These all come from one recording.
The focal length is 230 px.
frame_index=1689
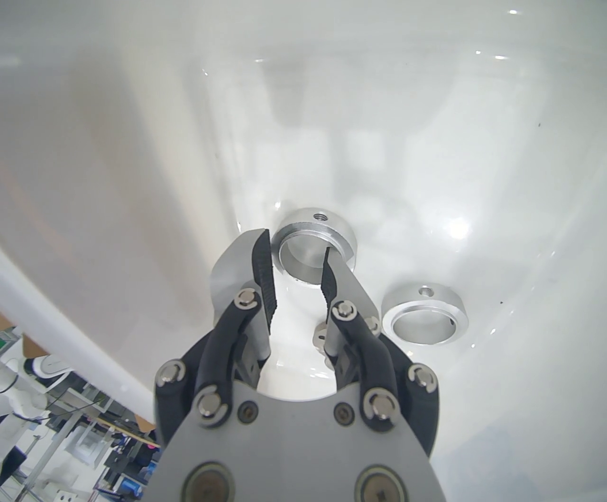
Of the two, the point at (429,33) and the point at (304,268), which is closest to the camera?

the point at (429,33)

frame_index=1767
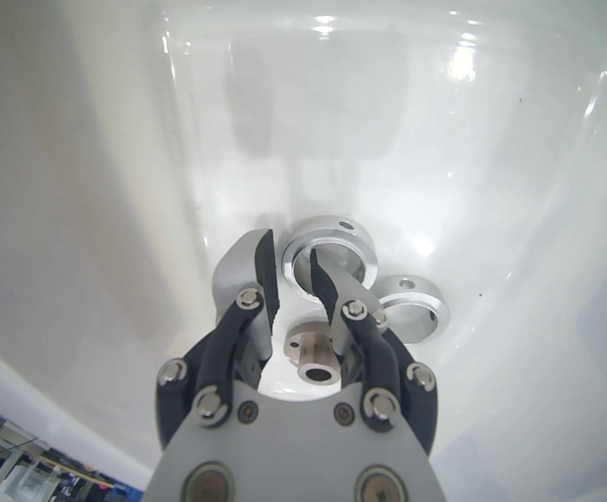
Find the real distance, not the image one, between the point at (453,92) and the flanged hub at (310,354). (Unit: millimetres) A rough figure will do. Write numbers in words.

one hundred fifty-eight millimetres

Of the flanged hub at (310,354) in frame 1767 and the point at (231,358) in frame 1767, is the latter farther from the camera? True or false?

false

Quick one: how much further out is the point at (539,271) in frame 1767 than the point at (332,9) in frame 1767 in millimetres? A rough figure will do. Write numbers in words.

forty-two millimetres

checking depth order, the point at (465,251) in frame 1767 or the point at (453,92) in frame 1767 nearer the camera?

the point at (453,92) in frame 1767

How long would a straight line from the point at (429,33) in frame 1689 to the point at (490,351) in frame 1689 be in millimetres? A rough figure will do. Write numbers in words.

one hundred ninety-four millimetres

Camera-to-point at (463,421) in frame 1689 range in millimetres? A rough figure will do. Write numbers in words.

two hundred twenty-six millimetres

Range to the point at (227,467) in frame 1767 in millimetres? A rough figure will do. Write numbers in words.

forty-eight millimetres

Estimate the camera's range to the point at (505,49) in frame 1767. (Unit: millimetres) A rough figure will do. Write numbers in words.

sixty-nine millimetres

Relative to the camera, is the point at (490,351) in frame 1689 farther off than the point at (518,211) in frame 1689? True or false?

true

